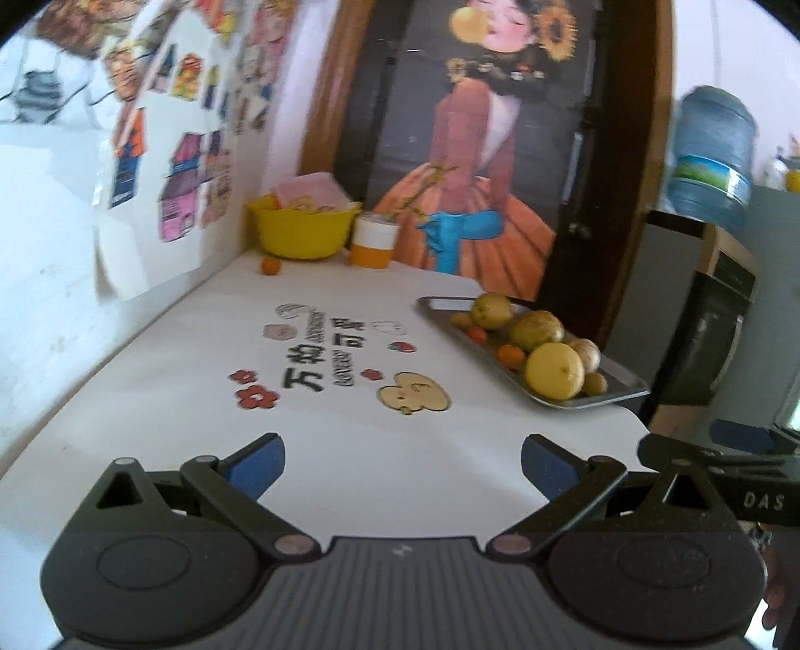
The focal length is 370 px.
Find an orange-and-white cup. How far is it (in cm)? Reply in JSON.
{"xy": [376, 233], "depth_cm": 64.6}
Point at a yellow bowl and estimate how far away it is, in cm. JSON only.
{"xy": [287, 233], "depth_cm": 58.5}
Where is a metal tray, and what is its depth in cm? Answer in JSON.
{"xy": [637, 389], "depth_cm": 36.9}
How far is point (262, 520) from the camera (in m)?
0.065
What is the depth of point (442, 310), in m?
0.542
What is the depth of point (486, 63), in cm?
81.6
